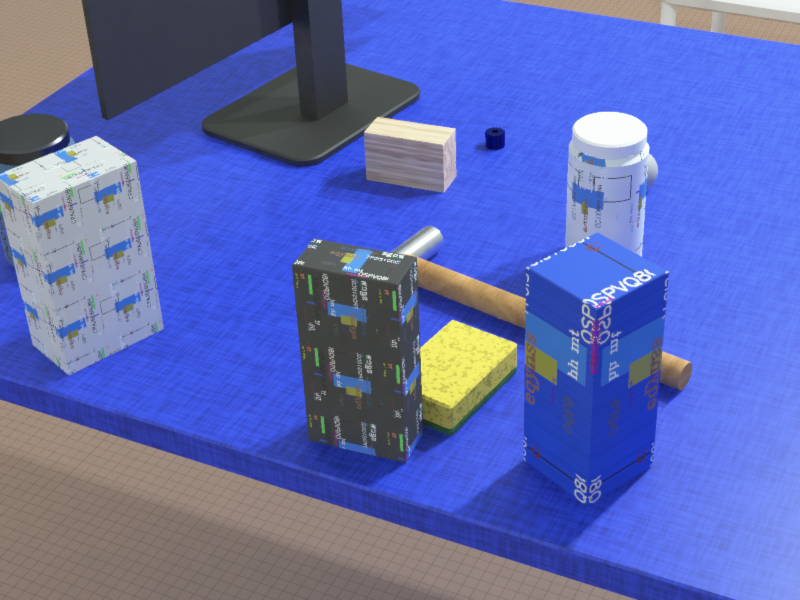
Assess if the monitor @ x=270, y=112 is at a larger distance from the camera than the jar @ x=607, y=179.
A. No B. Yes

B. Yes

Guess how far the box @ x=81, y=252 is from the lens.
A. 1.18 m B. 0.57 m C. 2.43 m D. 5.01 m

A. 1.18 m

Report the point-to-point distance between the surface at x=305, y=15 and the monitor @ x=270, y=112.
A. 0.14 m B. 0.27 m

A. 0.14 m

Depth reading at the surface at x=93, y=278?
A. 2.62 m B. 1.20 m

B. 1.20 m

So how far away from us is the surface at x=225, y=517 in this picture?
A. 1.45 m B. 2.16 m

B. 2.16 m

